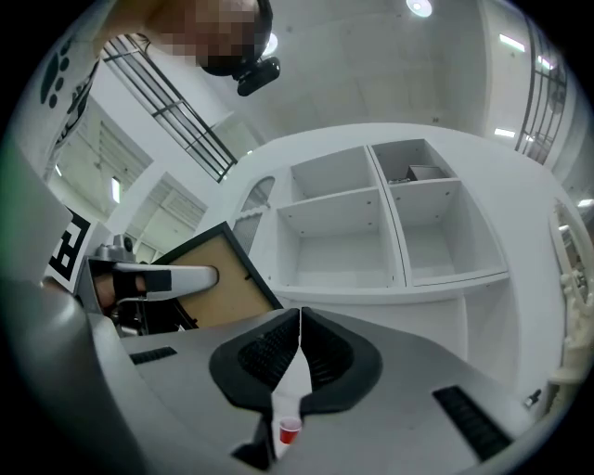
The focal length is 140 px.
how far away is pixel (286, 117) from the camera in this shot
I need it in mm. It's 2161 mm away.
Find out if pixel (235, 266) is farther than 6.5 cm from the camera Yep.
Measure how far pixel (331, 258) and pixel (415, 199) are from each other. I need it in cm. approx 40.7 cm
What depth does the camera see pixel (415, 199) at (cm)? I'd say 39.9 cm.
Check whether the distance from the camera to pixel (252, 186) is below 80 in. Yep.
